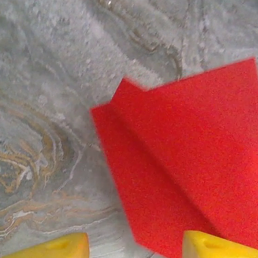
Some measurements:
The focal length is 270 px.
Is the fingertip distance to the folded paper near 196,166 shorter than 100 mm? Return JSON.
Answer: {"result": true}
